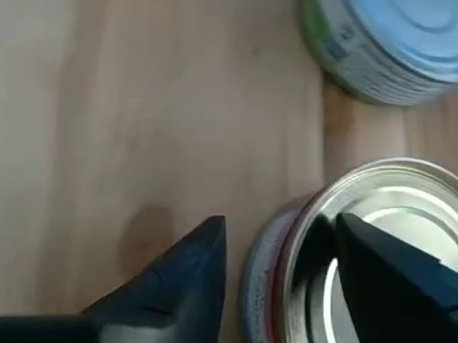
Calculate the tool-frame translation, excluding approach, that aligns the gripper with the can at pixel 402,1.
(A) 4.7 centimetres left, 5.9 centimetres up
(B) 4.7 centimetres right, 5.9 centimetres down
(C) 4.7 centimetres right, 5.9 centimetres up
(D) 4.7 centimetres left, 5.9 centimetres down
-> C
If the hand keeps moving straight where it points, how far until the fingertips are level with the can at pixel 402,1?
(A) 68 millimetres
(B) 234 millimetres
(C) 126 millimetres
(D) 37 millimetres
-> A
